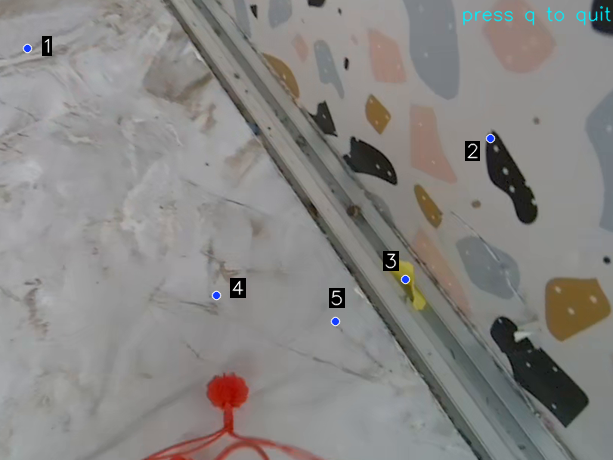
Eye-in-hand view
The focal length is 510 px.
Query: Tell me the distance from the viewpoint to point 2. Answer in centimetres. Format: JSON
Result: {"estimate_cm": 27.8}
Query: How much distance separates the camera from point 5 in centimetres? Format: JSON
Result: {"estimate_cm": 27.5}
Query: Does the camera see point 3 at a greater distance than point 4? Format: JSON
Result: {"estimate": true}
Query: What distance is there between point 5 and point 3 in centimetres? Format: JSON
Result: {"estimate_cm": 8.2}
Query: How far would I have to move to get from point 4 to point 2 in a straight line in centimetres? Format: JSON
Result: {"estimate_cm": 15.2}
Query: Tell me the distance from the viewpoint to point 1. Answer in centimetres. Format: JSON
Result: {"estimate_cm": 35.3}
